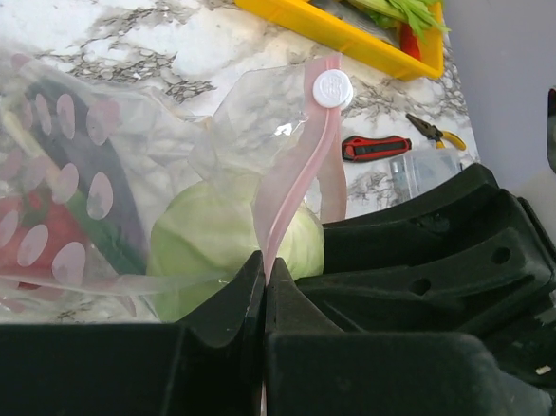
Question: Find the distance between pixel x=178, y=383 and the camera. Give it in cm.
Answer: 3.6 cm from the camera.

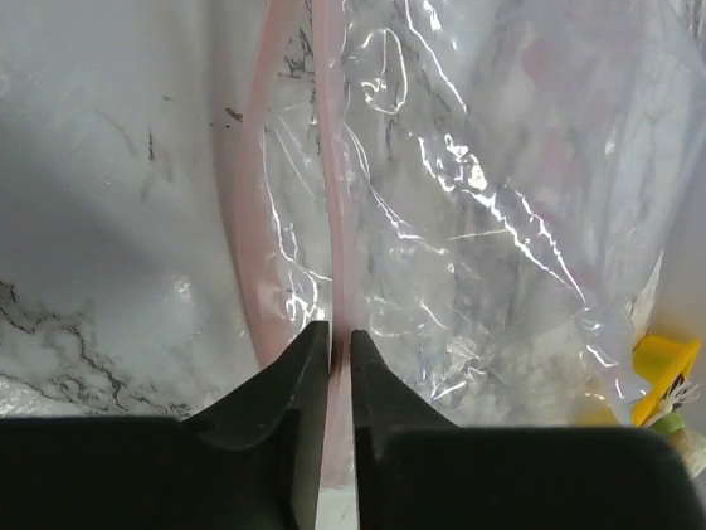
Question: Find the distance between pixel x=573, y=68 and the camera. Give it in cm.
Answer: 27.4 cm from the camera.

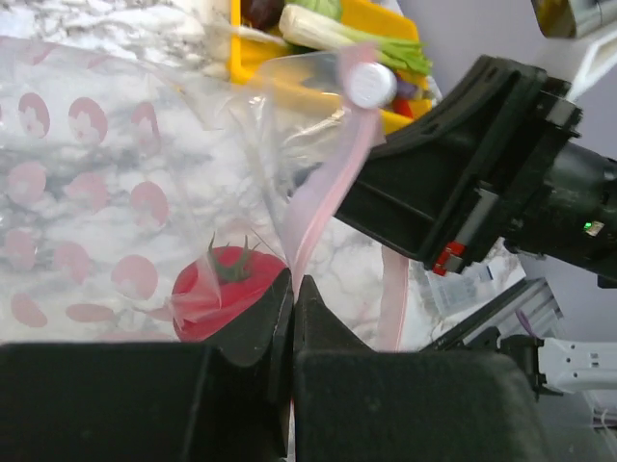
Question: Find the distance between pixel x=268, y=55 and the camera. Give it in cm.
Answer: 60.7 cm from the camera.

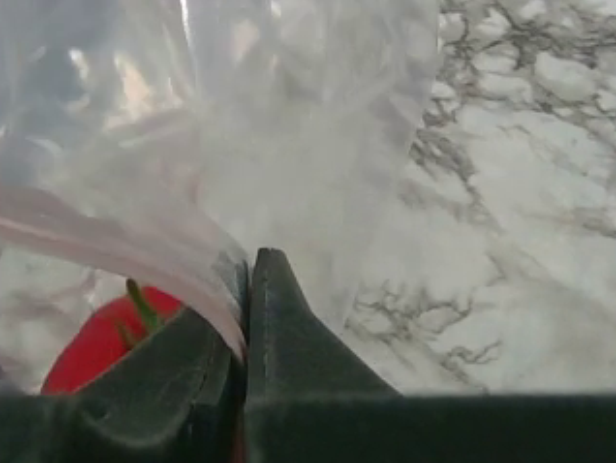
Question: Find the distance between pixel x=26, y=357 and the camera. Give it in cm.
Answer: 60.9 cm from the camera.

